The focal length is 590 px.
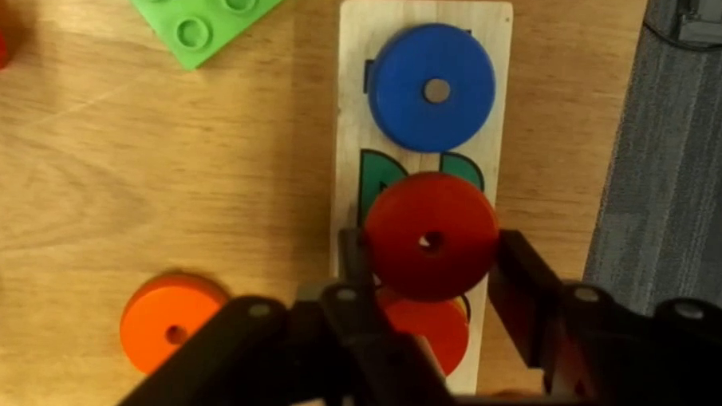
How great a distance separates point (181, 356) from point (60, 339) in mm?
120

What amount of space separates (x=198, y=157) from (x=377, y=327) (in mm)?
101

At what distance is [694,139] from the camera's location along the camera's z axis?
4.138ft

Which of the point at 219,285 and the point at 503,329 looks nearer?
the point at 219,285

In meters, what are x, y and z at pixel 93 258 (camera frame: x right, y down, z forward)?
(-0.089, 0.019, 0.191)

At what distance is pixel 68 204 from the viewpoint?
0.184 meters

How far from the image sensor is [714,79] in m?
1.231

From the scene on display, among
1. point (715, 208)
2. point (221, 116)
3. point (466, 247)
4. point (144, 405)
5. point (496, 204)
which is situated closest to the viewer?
point (144, 405)

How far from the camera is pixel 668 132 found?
1.247m

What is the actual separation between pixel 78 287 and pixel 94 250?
0.014 metres

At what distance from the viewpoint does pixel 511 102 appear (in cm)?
20.1

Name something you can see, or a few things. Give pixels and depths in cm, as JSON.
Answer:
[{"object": "pale board", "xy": [349, 132], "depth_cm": 18.8}, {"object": "red-orange round", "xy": [439, 332], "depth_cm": 19.0}, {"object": "loose orange disc", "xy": [163, 319], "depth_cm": 19.3}, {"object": "orange circle", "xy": [424, 206], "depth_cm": 16.1}, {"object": "blue disc", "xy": [404, 59], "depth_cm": 17.2}]

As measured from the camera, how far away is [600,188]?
0.712ft

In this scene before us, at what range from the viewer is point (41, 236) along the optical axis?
0.186 m

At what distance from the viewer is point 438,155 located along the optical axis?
192mm

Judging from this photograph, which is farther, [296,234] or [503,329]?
[503,329]

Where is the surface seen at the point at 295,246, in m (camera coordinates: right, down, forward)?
(-0.023, 0.015, 0.202)

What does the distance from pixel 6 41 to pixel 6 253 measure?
6.8cm
